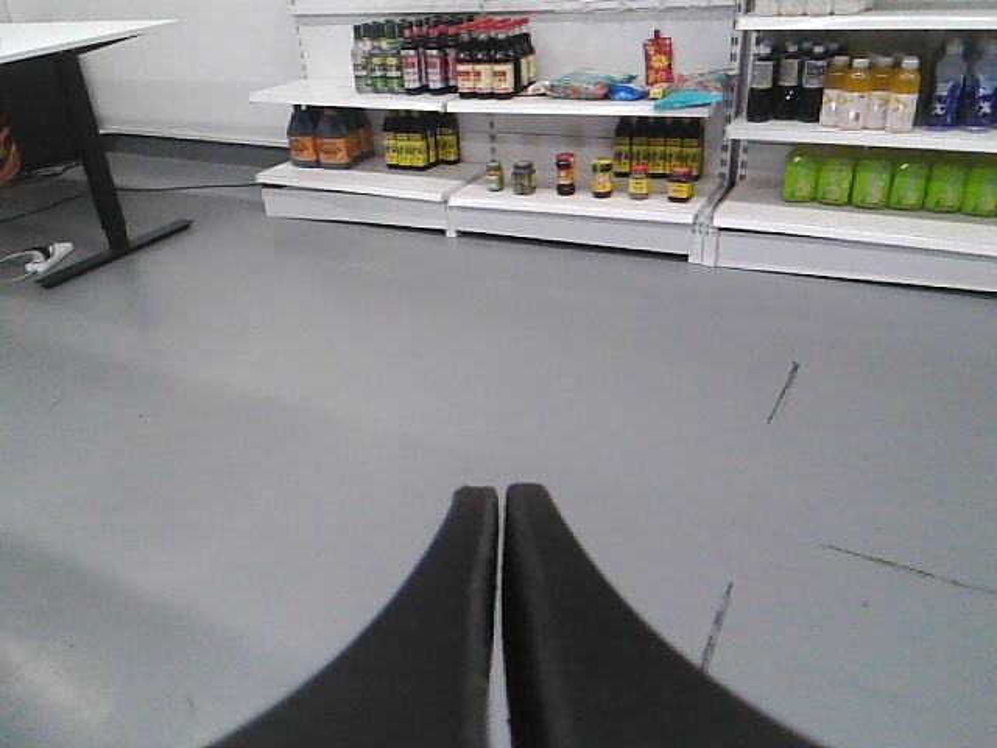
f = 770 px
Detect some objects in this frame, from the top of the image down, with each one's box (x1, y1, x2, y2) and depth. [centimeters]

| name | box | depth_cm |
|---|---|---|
| red snack bag | [643, 30, 673, 86] | 255.5 |
| orange juice bottle | [885, 56, 921, 132] | 205.7 |
| orange juice bottle | [838, 58, 872, 131] | 213.2 |
| white shelf | [249, 78, 455, 112] | 307.8 |
| white shelf | [446, 97, 715, 118] | 256.0 |
| white shelf | [727, 117, 997, 153] | 225.0 |
| green bottle | [782, 146, 821, 203] | 236.5 |
| small glass jar | [555, 151, 576, 196] | 262.2 |
| green bottle | [888, 151, 930, 210] | 225.1 |
| green bottle | [924, 154, 967, 212] | 221.9 |
| white shelf | [257, 157, 484, 203] | 304.1 |
| small glass jar | [592, 157, 614, 198] | 258.0 |
| green bottle | [961, 157, 997, 217] | 220.1 |
| small glass jar | [513, 161, 536, 195] | 267.3 |
| small glass jar | [486, 161, 505, 192] | 278.4 |
| small glass jar | [628, 164, 651, 199] | 256.9 |
| small glass jar | [667, 167, 695, 203] | 250.4 |
| white shelf | [713, 181, 997, 259] | 222.9 |

